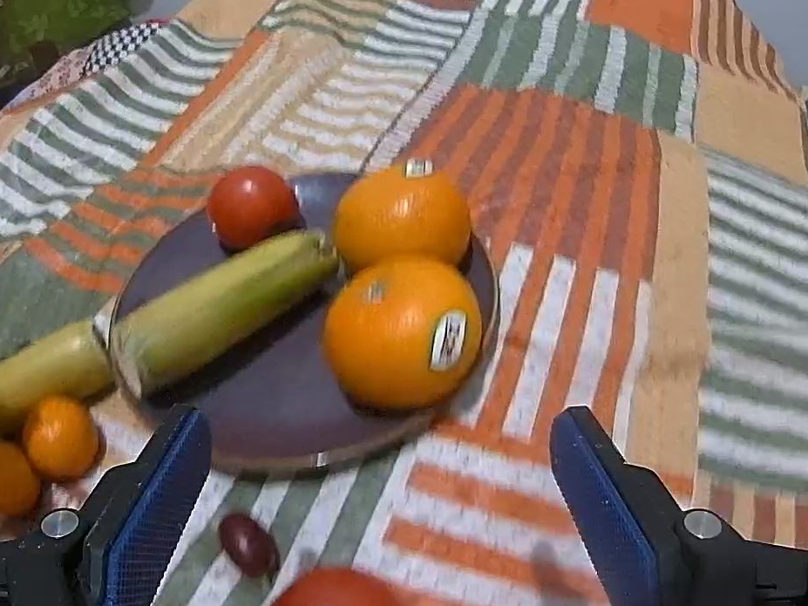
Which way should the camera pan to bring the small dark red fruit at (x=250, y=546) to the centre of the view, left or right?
left
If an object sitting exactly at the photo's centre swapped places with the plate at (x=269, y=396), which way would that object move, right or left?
left
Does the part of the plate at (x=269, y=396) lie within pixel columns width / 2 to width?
no
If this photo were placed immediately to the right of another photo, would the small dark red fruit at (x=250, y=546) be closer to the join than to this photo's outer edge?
yes
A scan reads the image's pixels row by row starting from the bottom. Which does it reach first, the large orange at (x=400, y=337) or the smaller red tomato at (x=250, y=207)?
the large orange
